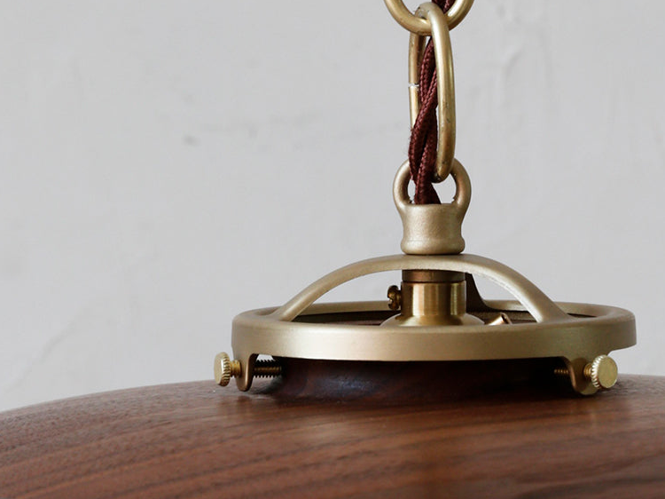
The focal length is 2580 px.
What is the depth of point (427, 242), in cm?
59.9
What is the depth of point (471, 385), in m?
0.559
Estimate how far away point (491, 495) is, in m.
0.466
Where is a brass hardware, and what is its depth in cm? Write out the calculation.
Position in the image: (434, 338)
Opposite edges: (235, 321), (635, 324)
Apparent size = √((635 − 235)² + (324 − 321)²) = 400 px
Physical size ≈ 8.8 cm
Distance from the camera = focal length × physical size / apparent size = 2580 × 8.8 / 400 = 56.8 cm
